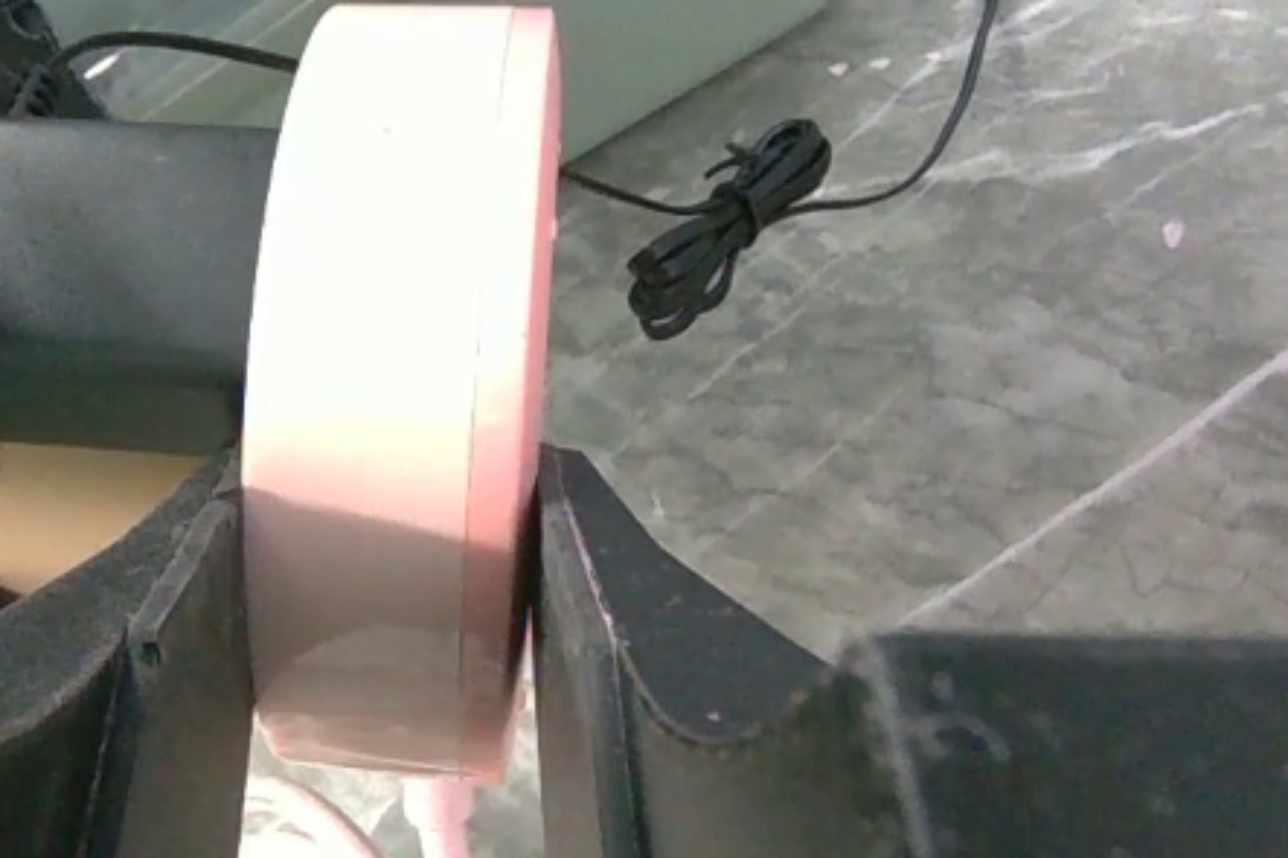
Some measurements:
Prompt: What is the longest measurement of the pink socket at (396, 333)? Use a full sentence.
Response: The physical length of the pink socket at (396, 333) comes to roughly 84 mm.

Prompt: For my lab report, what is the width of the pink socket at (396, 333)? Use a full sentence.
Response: The real-world width of the pink socket at (396, 333) is close to 28 mm.

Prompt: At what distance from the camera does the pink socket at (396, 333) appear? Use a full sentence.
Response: From where the picture was taken, the pink socket at (396, 333) is about 122 mm away.

